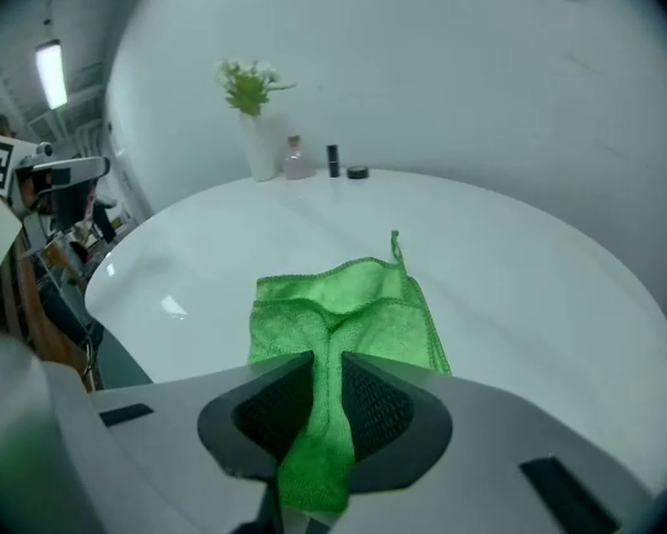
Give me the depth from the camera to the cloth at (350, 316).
12.7 centimetres
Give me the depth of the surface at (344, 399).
9.8 centimetres
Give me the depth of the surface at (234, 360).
12.3 centimetres
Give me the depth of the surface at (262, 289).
14.3 centimetres
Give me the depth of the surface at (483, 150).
30.0 centimetres
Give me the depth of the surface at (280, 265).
20.0 centimetres
